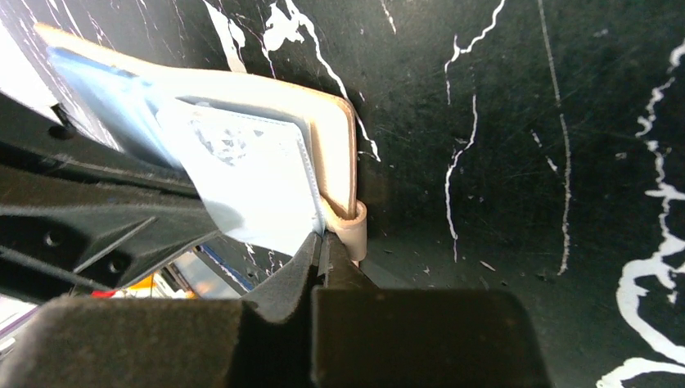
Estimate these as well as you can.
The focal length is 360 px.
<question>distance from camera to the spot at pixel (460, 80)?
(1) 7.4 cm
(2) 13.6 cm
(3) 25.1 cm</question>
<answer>1</answer>
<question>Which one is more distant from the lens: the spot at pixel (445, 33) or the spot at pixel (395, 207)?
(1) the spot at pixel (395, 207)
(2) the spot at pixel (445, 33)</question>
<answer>1</answer>
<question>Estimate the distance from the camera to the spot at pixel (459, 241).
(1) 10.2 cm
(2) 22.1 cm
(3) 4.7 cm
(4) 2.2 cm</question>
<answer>1</answer>
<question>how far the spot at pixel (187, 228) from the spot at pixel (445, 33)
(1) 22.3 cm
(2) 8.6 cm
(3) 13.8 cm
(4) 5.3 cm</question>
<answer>3</answer>
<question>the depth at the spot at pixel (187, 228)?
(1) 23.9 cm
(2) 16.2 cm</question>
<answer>2</answer>
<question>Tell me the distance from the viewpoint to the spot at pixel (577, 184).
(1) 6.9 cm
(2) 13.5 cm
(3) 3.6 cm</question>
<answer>1</answer>
